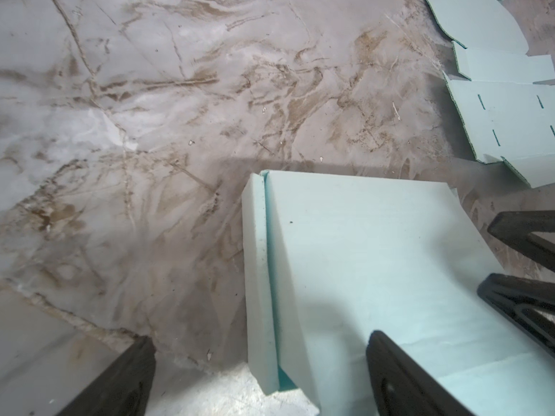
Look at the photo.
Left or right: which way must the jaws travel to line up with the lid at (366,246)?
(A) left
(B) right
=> B
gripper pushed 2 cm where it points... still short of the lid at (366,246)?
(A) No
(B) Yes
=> B
